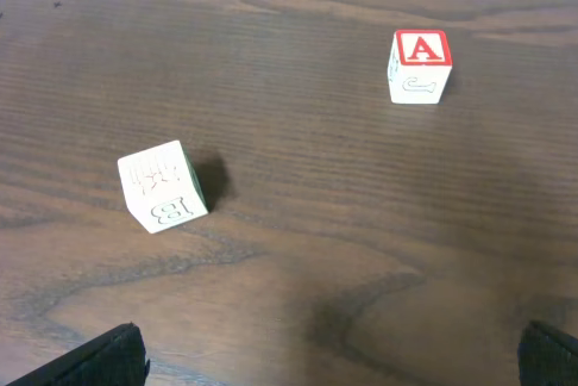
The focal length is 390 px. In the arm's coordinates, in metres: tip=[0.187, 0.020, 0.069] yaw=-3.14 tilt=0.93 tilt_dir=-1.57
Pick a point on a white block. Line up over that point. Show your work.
White block: at (158, 179)
Where the gripper would land: (324, 383)
Gap right in the image ≈ -0.079 m
Gap up in the image ≈ 0.084 m
Image right, in the arm's axes = (cos(yaw), sin(yaw)) = (cos(-3.14), sin(-3.14)) = (-1.000, -0.002)
Image up, in the arm's axes = (-sin(yaw), cos(yaw)) = (0.002, -1.000)
Move = gap right · image right + gap up · image up = -0.079 · (-1.000, -0.002) + 0.084 · (0.002, -1.000) = (0.079, -0.084) m
Goal = tip + move = (0.187, 0.020) + (0.079, -0.084) = (0.266, -0.064) m
Length of the move = √(0.079² + (-0.084)²) = 0.115 m
Already lined up (within 0.02 m)? 0.115 ≥ 0.02, so no
